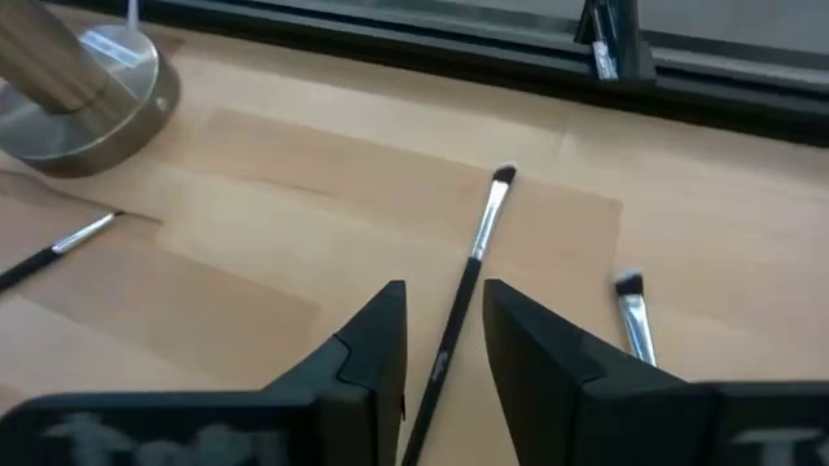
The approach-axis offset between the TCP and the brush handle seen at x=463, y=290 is 6 cm.
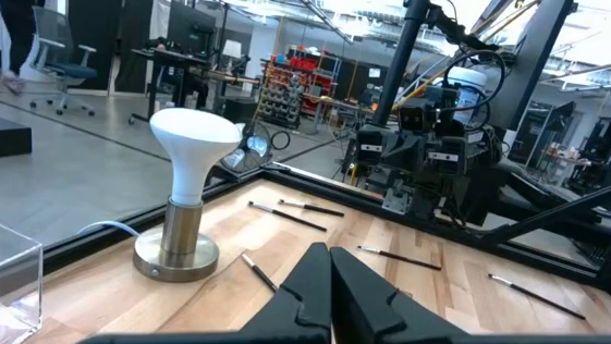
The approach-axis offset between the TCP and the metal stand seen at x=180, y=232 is 21 cm.
